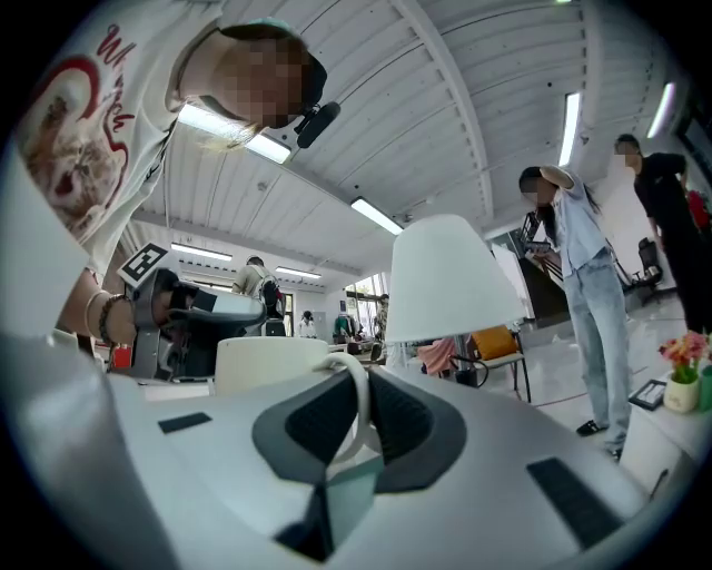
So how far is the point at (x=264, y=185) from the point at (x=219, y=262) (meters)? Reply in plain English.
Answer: The straight-line distance between the point at (x=264, y=185) and the point at (x=219, y=262) is 2.986 m.
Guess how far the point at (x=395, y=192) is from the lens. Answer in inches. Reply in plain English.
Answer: From the viewpoint of this photo, the point at (x=395, y=192) is 97.9 in away.
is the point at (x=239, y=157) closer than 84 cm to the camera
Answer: No.
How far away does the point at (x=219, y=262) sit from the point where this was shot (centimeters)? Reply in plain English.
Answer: The point at (x=219, y=262) appears at a camera distance of 364.3 cm.
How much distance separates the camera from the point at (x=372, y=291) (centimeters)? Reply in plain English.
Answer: From the lens, the point at (x=372, y=291) is about 630.2 cm away.
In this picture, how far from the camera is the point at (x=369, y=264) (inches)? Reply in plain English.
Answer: The distance between the lens and the point at (x=369, y=264) is 197.6 in.
